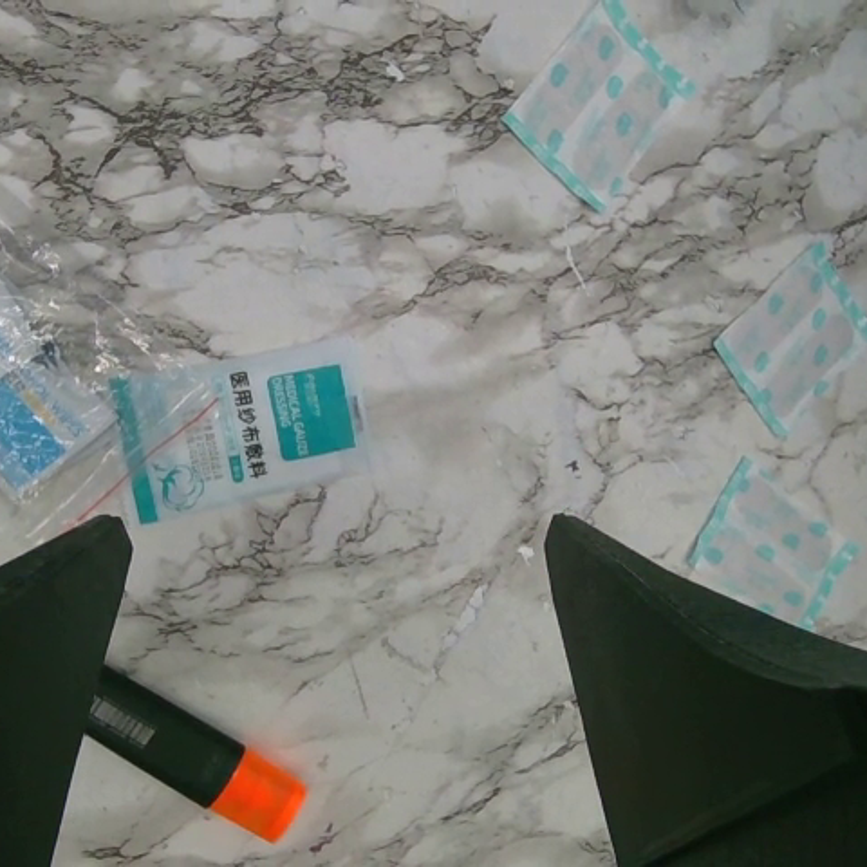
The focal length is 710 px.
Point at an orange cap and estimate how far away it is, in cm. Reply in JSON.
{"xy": [261, 799], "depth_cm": 28.0}
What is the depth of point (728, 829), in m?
0.077
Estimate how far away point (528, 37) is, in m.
0.328
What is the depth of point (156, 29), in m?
0.283
